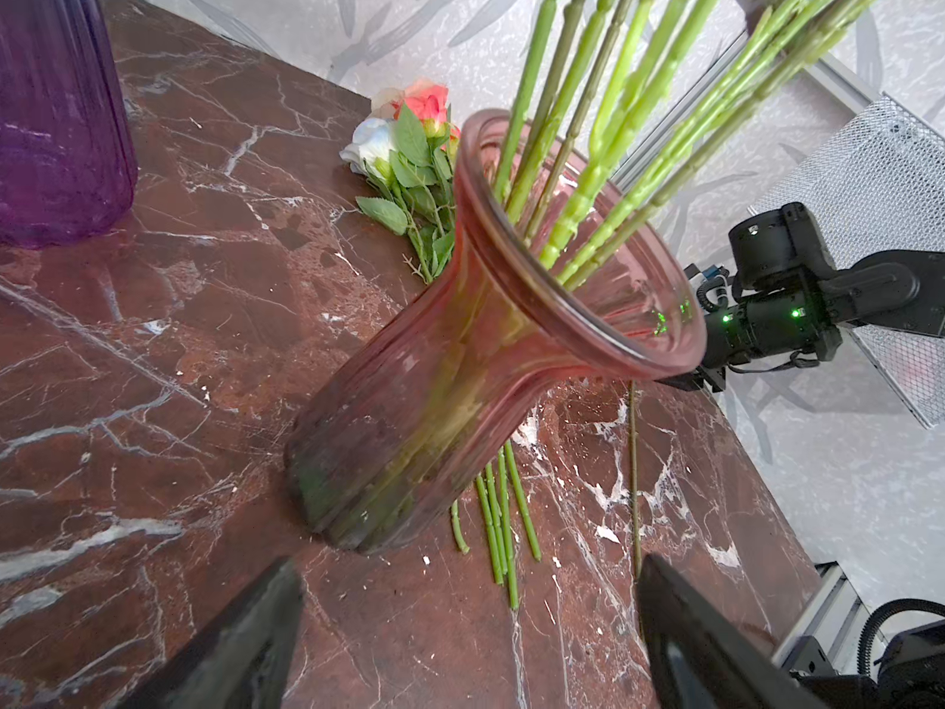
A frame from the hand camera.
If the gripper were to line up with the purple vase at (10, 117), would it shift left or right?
Left.
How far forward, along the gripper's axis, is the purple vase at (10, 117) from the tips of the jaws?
151 mm.
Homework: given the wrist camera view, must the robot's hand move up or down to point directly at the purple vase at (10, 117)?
Up.
